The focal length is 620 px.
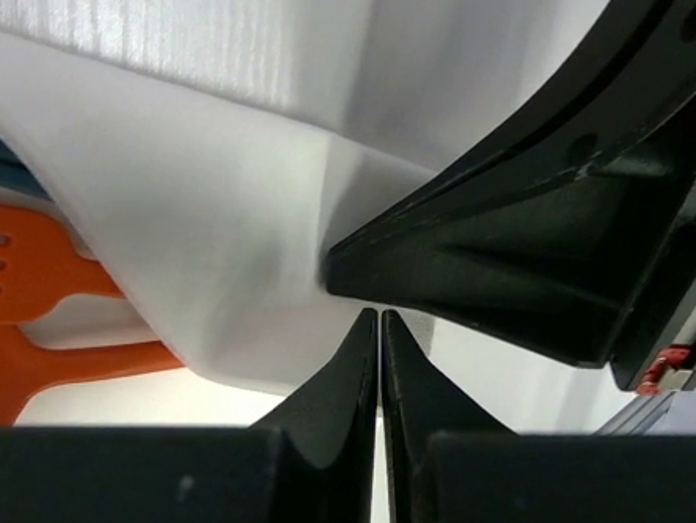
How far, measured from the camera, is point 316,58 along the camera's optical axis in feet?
0.533

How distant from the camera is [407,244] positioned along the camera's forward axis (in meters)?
0.164

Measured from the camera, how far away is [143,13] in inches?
5.05

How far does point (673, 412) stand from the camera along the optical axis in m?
0.718

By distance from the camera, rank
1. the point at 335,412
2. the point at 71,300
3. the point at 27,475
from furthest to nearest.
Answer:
1. the point at 71,300
2. the point at 335,412
3. the point at 27,475

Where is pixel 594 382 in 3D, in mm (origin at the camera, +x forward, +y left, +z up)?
(456, -187, -92)

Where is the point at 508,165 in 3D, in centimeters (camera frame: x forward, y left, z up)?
(14.8, -3.9, 2.3)

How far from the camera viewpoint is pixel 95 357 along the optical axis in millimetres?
148

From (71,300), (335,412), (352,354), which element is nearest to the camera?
(335,412)

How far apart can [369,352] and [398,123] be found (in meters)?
0.099

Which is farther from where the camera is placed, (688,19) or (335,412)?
(688,19)

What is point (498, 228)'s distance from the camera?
6.12 inches

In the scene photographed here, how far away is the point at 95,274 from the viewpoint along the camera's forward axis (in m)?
0.141

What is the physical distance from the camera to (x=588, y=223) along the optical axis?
0.494ft

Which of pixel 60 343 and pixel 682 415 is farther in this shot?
pixel 682 415

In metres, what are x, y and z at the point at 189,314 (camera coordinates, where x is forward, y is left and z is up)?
(0.156, 0.039, -0.013)

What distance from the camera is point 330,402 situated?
3.61 inches

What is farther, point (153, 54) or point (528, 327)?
point (528, 327)

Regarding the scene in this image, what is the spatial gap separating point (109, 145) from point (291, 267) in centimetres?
6.2

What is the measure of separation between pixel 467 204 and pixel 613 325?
1.96 inches

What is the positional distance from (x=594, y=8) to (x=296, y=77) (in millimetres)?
155

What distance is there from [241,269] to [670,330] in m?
0.108

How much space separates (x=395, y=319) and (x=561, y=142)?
56 millimetres
